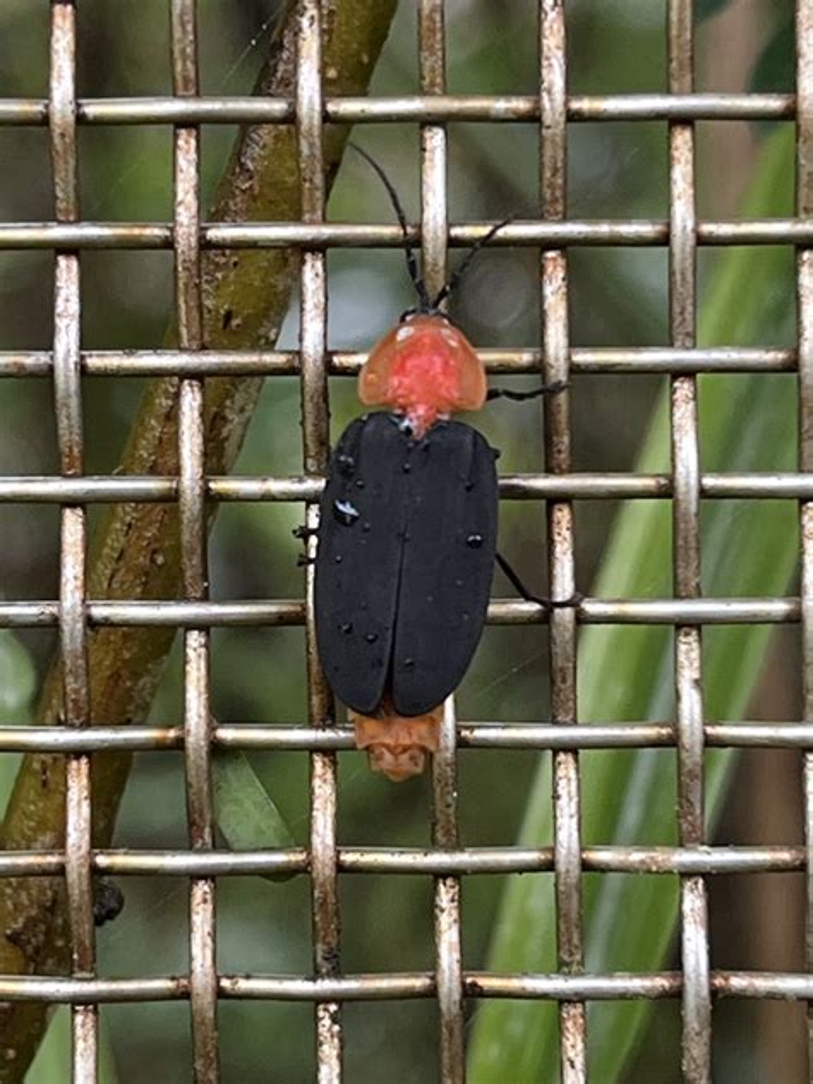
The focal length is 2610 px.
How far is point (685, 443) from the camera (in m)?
0.12
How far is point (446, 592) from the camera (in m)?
0.12
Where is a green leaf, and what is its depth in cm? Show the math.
Location: (649, 668)
Edges: (539, 1079), (786, 126)
Size in pixels = sqrt((786 - 539)**2 + (1079 - 126)**2) = 984 px
Real size ~ 5.0 cm
Distance from the camera = focal length * real size / size in pixels = 2610 * 5.0 / 984 = 13.3 cm
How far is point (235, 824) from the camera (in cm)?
12.7
